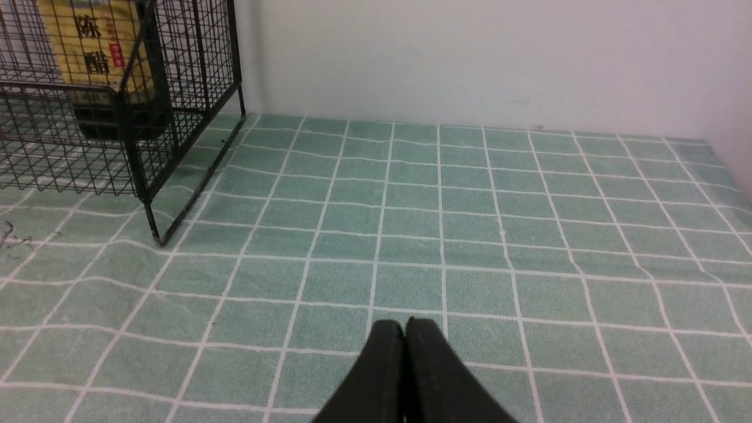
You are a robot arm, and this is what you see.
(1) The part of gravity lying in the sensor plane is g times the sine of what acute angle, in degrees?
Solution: 56 deg
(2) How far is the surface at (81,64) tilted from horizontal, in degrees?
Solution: 86 deg
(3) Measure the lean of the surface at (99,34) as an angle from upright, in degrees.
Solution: 17 deg
